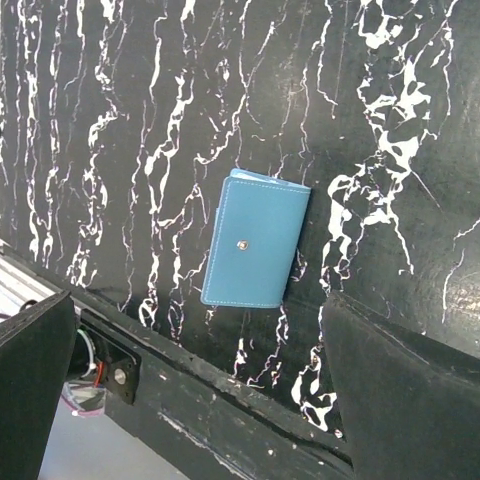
Prompt: Estimate how far from the lens the blue card holder is. Report lengths in millimetres. Just the number.
Response: 342

Prompt: Please, the length of the blue card holder, in millimetres? Just the number.
Response: 110

